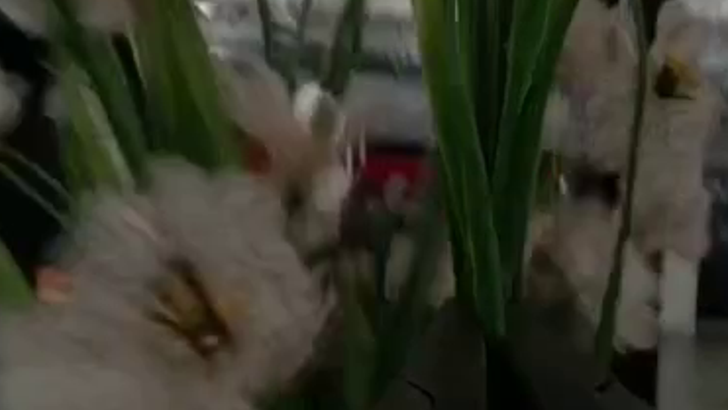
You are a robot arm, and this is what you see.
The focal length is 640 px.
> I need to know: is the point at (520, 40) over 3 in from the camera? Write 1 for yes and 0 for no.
1
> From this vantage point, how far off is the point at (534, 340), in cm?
8.5 cm
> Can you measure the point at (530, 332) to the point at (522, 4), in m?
0.051 m
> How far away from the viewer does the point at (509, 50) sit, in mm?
99 mm
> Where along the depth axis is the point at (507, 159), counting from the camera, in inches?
3.9 in
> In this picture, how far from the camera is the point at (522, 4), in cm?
9.8 cm
